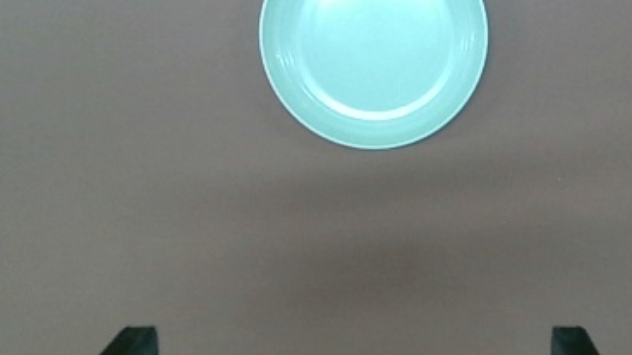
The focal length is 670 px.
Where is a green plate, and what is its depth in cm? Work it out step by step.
Location: (371, 18)
Opposite edges: (260, 34), (486, 34)
Apparent span = 486 - 260 = 226 px
Physical span ≈ 19.6 cm
Distance = focal length · physical span / apparent span = 670 · 19.6 / 226 = 58.1 cm
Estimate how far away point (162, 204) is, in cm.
61.6
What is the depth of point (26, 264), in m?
0.623
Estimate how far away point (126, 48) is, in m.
0.602
